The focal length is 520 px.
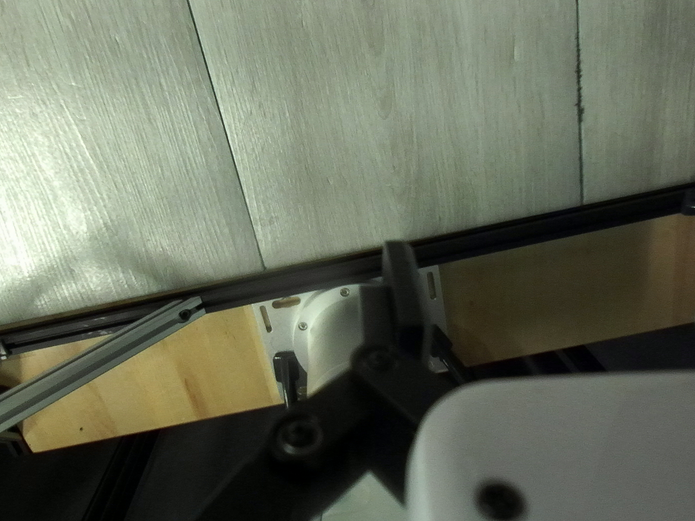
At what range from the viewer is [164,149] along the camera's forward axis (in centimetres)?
45.1

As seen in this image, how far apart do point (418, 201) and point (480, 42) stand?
5.70 inches

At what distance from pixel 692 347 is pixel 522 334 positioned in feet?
0.639

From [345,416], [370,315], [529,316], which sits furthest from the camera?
[529,316]

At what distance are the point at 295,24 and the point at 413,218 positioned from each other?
198 millimetres

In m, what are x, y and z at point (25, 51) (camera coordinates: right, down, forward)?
(-0.259, -0.168, 0.413)

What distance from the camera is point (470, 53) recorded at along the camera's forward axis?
43.2cm

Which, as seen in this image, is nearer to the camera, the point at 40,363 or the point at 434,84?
the point at 434,84

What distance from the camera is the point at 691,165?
48.6cm

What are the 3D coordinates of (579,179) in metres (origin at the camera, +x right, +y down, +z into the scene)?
(0.217, -0.076, 0.484)

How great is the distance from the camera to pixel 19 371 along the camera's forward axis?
0.520m

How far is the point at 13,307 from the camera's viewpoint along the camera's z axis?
0.506 m

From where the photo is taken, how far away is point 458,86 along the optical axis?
443 millimetres

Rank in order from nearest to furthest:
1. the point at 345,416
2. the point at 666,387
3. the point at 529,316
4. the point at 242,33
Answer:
the point at 666,387
the point at 345,416
the point at 242,33
the point at 529,316

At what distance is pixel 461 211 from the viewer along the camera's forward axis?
0.490 m

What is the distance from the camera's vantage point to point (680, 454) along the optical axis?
7.1cm

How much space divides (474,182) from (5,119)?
0.411 meters

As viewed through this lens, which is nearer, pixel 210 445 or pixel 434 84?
pixel 434 84

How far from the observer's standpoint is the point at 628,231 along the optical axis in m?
0.508

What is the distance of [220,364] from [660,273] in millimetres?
464

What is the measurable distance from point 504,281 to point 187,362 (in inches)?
13.27

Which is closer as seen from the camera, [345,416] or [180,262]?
[345,416]

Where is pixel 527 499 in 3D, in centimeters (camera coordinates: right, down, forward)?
(2.3, 3.1, 6.7)
